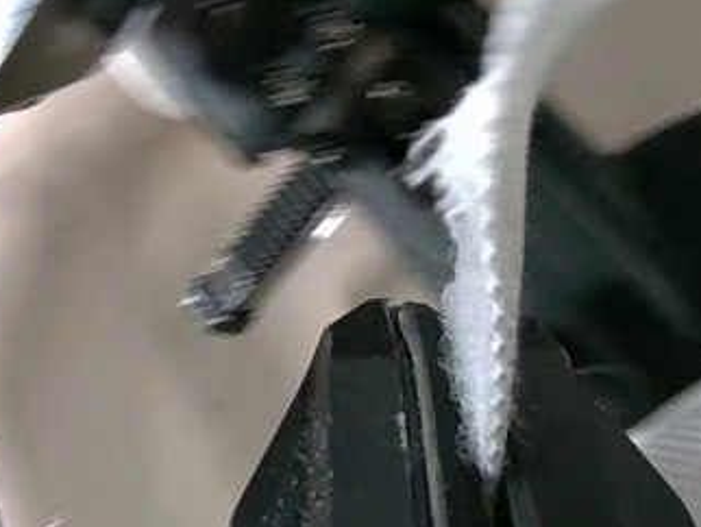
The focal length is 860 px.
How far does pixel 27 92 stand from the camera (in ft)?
0.326

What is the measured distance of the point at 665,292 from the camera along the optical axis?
0.125 meters

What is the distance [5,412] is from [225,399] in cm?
9.2

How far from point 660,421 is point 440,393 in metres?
0.078

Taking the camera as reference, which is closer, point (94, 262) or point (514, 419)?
point (514, 419)

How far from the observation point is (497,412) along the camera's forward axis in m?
0.068

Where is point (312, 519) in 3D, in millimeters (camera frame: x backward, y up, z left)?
(-61, -18, 3)

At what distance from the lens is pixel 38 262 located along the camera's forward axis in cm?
28.4

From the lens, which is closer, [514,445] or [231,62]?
[514,445]

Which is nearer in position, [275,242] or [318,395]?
[318,395]

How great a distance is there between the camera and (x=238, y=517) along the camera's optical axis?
66mm

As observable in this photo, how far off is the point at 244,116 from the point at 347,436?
0.227 feet

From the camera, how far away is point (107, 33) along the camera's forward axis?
105 mm

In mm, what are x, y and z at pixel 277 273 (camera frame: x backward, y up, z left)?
(-159, -2, 14)

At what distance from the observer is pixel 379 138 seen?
131mm

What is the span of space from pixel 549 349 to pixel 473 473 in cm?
1.5

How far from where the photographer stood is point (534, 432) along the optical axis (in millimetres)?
67
